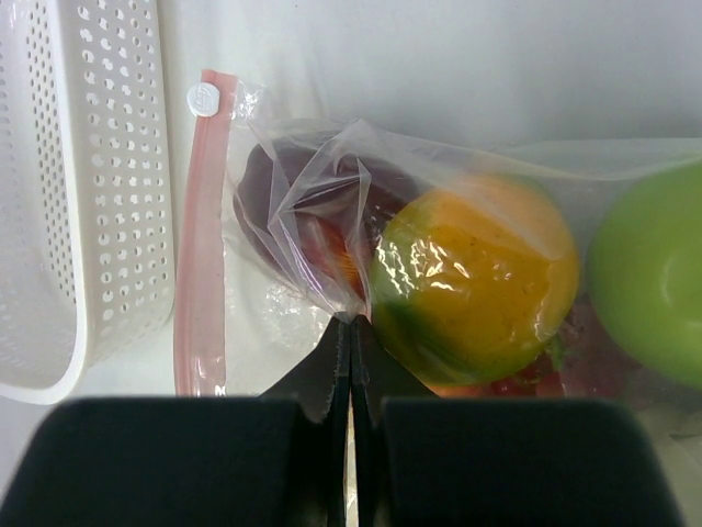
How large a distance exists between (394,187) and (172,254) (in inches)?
8.54

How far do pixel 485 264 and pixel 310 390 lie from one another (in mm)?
63

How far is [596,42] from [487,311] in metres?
0.143

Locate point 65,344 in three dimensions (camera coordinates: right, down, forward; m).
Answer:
(-0.243, 0.063, 0.355)

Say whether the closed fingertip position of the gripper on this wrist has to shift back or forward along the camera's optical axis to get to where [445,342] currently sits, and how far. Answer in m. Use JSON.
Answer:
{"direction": "back", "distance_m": 0.025}

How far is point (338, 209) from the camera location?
0.163 metres

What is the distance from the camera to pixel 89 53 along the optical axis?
0.240m

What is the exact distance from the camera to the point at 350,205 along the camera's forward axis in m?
0.162

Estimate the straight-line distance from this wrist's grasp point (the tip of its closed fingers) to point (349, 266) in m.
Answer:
0.021

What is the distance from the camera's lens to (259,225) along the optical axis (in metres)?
0.177

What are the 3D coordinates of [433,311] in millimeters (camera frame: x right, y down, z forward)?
(23, 12, 124)

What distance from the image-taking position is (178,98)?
302mm

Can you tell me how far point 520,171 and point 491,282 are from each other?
0.096m

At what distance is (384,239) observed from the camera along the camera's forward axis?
0.445 feet

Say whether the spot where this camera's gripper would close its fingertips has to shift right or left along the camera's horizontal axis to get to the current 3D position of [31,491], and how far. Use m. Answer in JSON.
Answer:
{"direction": "left", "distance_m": 0.021}

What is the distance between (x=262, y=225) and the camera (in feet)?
0.579

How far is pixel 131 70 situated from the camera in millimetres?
270

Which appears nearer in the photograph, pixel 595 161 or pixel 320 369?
pixel 320 369

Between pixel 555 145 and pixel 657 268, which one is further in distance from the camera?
pixel 555 145

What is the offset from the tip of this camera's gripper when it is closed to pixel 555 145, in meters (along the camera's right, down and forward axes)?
(0.093, -0.075, 0.045)

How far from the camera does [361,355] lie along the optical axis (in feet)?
0.340

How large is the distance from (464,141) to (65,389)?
0.274 m

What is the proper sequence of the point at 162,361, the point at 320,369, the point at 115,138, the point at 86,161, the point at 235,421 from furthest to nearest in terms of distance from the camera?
the point at 162,361, the point at 115,138, the point at 86,161, the point at 320,369, the point at 235,421

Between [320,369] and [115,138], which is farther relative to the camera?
[115,138]

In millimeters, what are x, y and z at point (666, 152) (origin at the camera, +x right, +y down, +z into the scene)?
(128, -48, 174)

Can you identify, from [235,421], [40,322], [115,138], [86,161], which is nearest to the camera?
[235,421]

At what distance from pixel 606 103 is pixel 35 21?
446 mm
